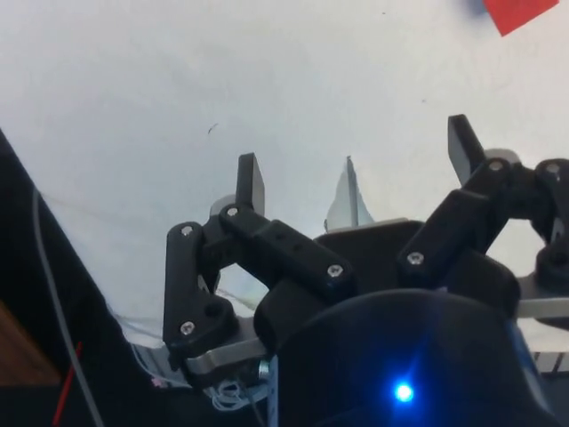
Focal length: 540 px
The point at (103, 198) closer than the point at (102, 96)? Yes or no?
No.

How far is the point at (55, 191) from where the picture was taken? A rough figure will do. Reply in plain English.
Depth: 0.67m.

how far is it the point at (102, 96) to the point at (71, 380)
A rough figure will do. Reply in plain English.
I get 0.74m.

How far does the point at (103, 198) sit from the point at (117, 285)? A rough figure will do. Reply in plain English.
approx 0.18m

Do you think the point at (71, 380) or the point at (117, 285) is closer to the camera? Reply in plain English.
The point at (117, 285) sits closer.

